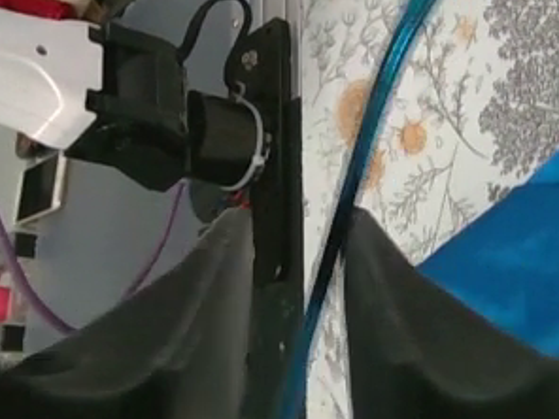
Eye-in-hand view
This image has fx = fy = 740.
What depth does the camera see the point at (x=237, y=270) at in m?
0.115
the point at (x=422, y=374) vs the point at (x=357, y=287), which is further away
point at (x=357, y=287)
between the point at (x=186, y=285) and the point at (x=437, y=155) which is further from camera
point at (x=437, y=155)
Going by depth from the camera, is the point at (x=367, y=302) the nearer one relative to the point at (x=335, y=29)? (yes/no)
Yes
